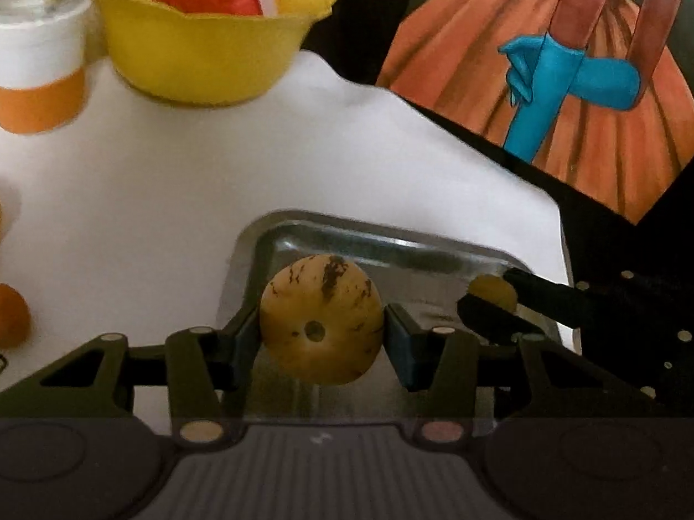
Give me the direct distance from the small yellow fruit at (x=320, y=307) to the yellow bowl at (x=172, y=55). No need to be exact. -> 9 inches
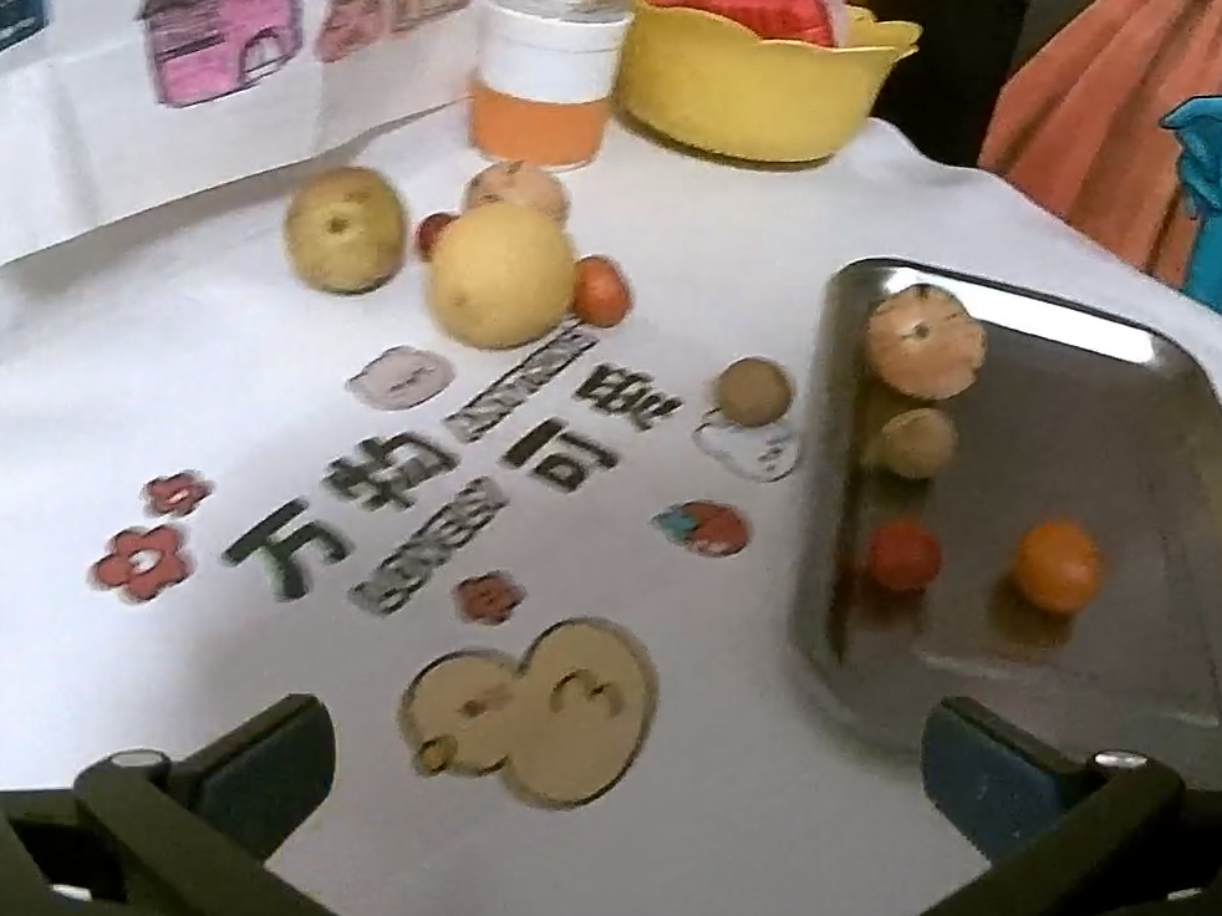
Give me the direct distance from the metal tray at (x=1088, y=417) to the small orange fruit at (x=604, y=299). No need to be exact. -> 9 inches
